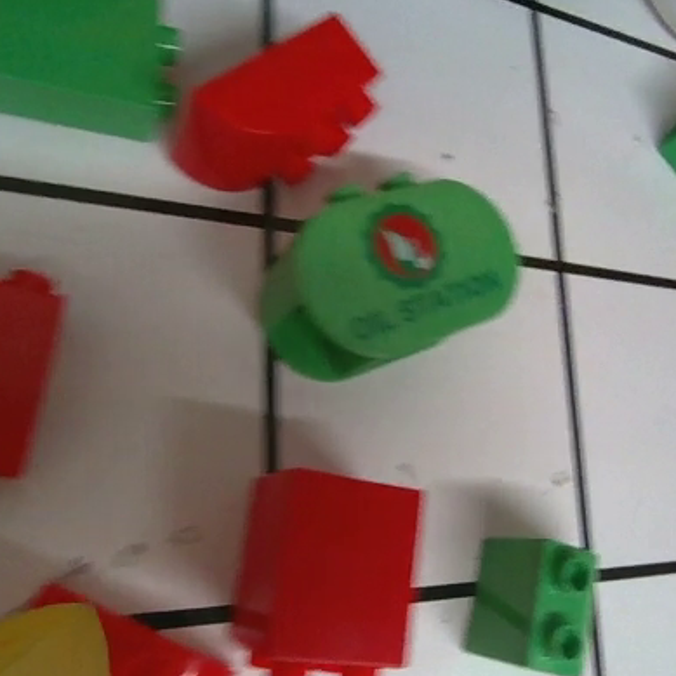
If the small green brick at x=532, y=600 were in the middle of the frame, which direction, right or left, would the camera turn to put the red brick at x=327, y=572 there instead?
left
After mirroring the image left-to-right, would the small green brick at x=532, y=600 sit to the left or right of the red brick at x=327, y=572?
left
